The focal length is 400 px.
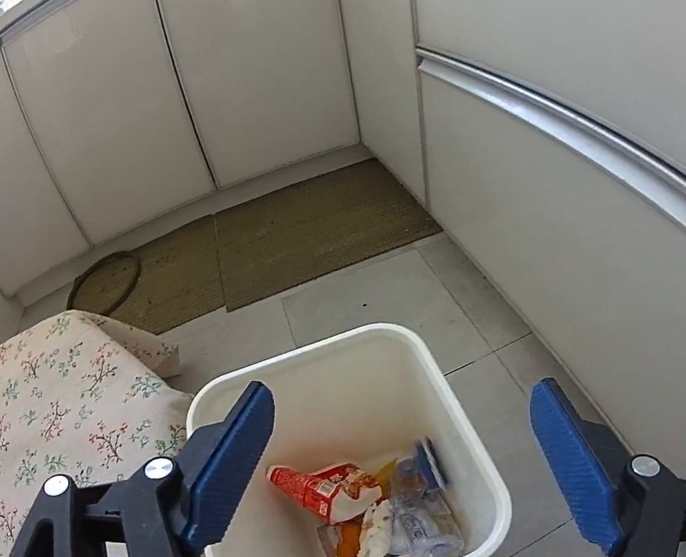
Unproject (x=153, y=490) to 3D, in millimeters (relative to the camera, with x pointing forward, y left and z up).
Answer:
(66, 40, -42)

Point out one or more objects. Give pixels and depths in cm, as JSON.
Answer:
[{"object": "red carton", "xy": [321, 494], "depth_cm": 39.4}, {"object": "blue box", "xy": [430, 461], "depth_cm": 38.4}, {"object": "bin", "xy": [495, 503], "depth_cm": 23.2}]

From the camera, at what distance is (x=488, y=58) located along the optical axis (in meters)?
0.391

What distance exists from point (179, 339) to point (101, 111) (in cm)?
57.0

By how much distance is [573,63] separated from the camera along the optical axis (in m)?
0.274

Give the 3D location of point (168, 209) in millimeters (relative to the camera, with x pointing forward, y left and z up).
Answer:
(997, 477, 184)

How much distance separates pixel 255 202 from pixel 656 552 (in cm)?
112.4

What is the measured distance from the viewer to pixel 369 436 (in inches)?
17.26

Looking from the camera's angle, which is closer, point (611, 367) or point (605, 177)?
point (605, 177)

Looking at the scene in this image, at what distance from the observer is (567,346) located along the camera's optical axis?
447mm

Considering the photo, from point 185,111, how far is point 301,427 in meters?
0.790

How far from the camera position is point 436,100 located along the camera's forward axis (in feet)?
1.834

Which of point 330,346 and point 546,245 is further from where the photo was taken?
point 546,245

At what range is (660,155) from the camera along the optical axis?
0.726 feet

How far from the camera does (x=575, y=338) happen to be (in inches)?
16.61

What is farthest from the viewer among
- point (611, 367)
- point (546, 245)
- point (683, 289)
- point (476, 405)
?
point (476, 405)

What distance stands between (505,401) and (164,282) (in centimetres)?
80.2

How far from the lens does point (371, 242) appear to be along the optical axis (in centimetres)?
86.7
